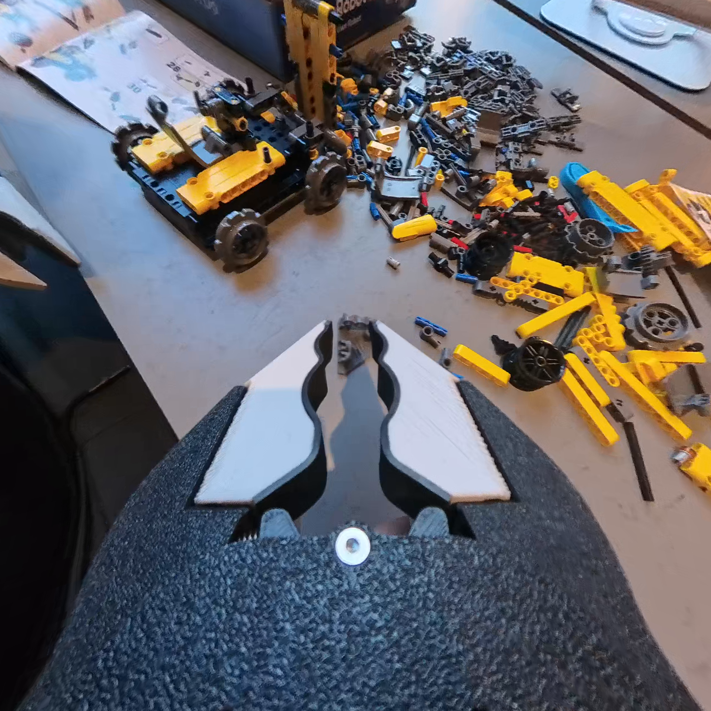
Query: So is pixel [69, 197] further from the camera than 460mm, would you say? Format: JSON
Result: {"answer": false}
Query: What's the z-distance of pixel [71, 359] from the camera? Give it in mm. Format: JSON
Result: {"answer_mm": 271}
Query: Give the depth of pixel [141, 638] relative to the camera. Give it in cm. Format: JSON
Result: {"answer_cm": 4.1}
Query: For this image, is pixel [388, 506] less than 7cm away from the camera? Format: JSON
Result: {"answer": false}
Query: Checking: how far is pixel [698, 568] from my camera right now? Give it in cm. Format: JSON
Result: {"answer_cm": 17.0}
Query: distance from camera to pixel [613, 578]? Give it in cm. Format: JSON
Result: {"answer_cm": 5.1}
